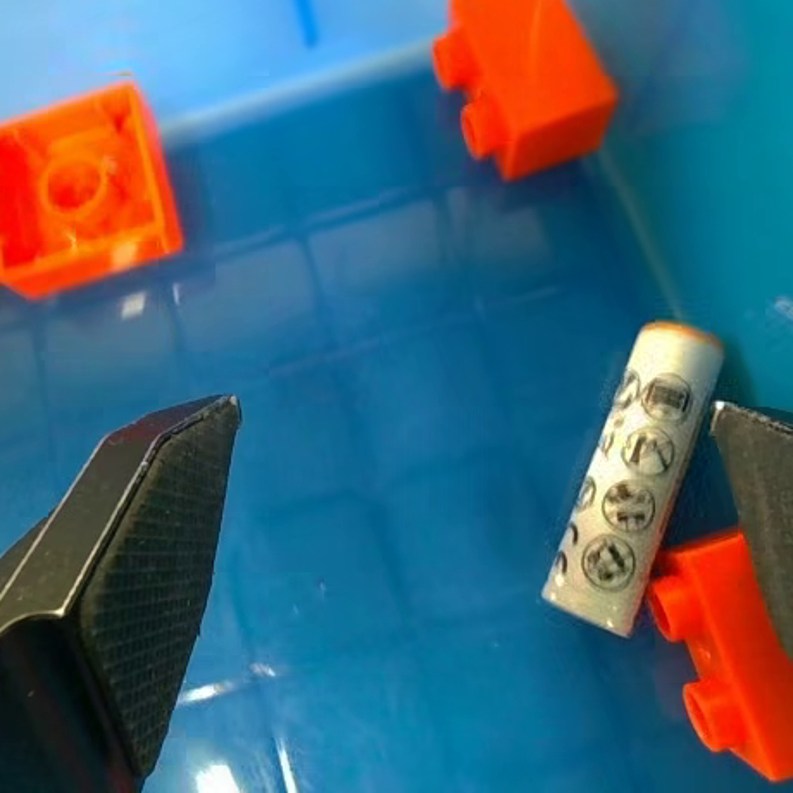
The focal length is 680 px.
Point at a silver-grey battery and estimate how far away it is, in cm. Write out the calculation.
Location: (633, 476)
Opposite edges: (583, 620), (691, 327)
Size in the image = √((691 − 583)² + (620 − 327)²) = 312 px
Actual size ≈ 5.3 cm
Depth = focal length × actual size ÷ size in the image = 680 × 5.3 ÷ 312 = 11.6 cm
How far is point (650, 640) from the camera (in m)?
0.123
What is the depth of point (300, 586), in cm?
13.1
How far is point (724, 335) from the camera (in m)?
0.119
